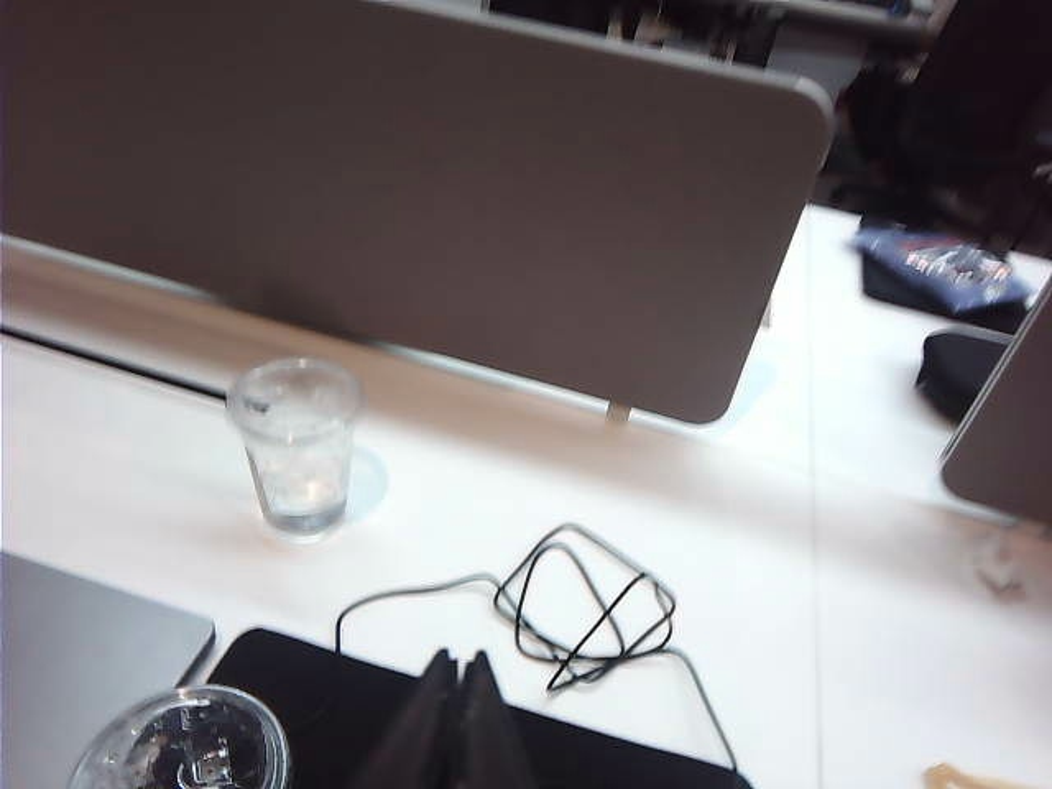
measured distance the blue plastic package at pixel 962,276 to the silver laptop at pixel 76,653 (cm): 111.1
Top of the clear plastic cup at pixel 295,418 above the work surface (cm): 12.4
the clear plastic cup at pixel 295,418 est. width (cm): 8.1
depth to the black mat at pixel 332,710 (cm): 49.2
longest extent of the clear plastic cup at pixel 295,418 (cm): 14.0
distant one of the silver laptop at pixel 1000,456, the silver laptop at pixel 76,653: silver laptop at pixel 1000,456
